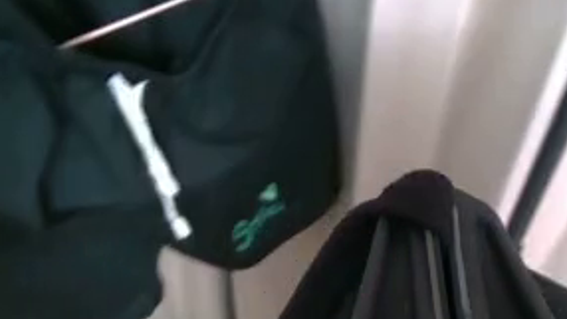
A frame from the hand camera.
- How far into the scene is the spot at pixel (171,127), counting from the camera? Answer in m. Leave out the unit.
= 0.579
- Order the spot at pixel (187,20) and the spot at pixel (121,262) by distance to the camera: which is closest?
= spot at pixel (187,20)
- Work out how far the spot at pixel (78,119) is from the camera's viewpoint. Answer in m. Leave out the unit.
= 0.523
